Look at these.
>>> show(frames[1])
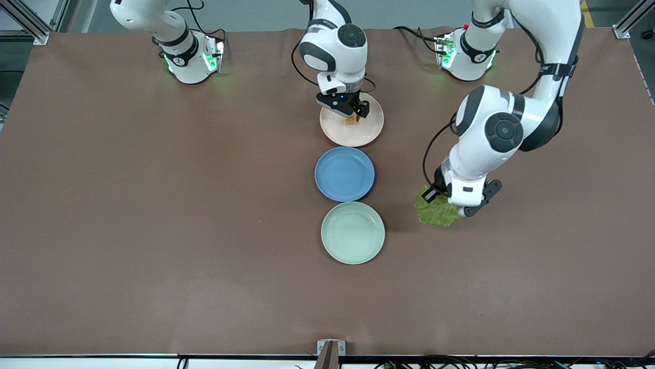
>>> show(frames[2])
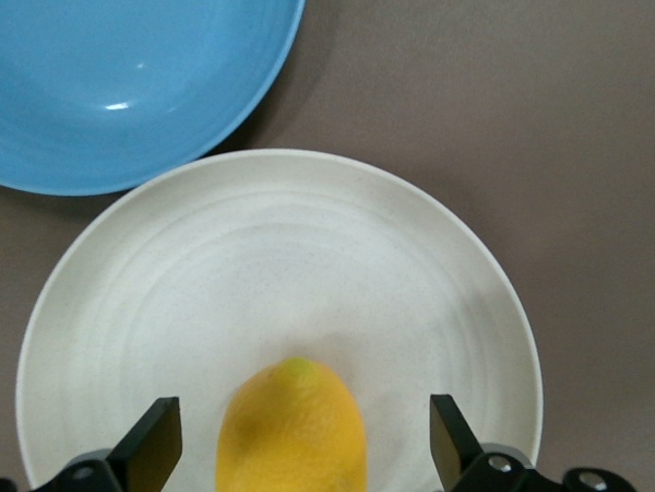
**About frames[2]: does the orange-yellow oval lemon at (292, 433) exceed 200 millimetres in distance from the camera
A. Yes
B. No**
B

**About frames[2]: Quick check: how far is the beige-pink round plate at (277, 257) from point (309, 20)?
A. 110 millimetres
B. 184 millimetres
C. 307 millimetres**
A

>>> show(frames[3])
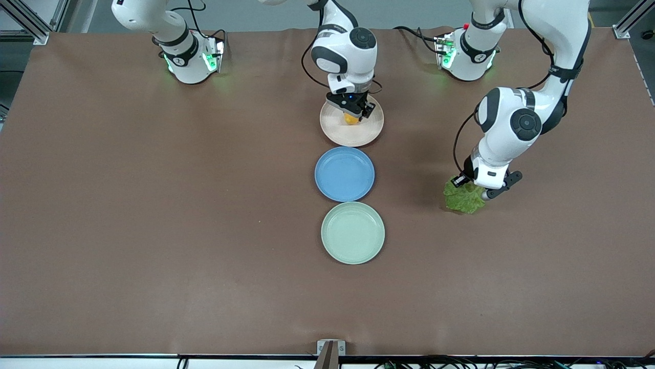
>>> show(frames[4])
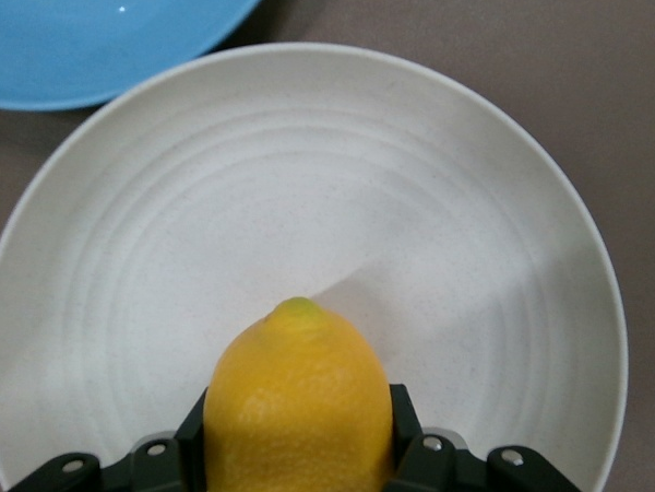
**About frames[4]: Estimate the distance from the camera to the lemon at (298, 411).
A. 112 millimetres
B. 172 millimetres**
A

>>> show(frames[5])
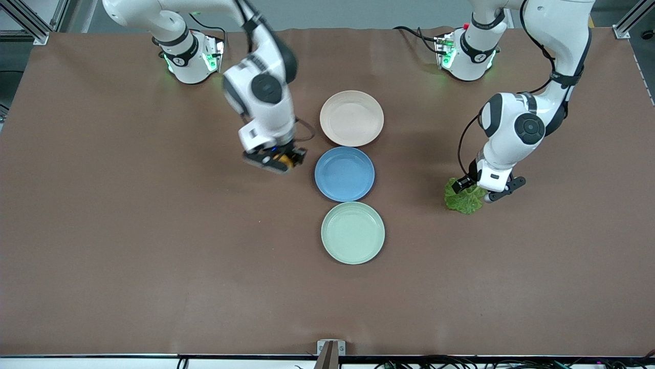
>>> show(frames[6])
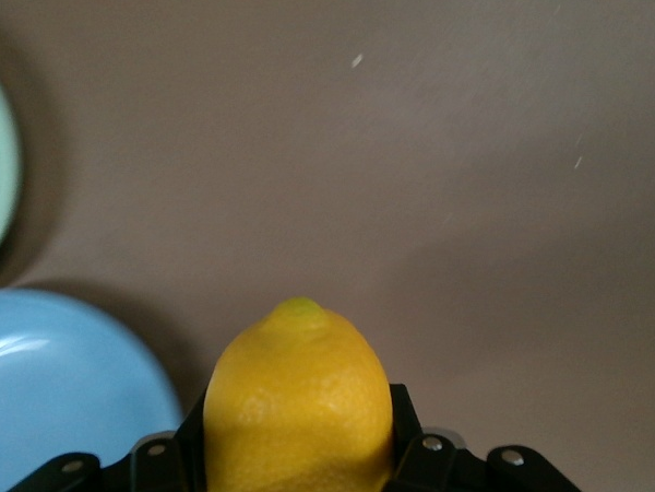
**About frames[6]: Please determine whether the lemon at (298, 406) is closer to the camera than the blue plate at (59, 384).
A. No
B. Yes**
B

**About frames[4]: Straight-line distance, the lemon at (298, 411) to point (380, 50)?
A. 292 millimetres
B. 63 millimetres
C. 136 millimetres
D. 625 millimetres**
C

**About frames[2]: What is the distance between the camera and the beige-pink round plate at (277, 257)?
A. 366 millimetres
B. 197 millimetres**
B

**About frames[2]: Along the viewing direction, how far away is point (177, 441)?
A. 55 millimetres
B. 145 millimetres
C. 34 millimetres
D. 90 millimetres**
B

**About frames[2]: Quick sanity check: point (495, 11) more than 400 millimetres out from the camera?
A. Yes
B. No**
B

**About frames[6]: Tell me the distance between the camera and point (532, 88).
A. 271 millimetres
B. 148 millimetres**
A

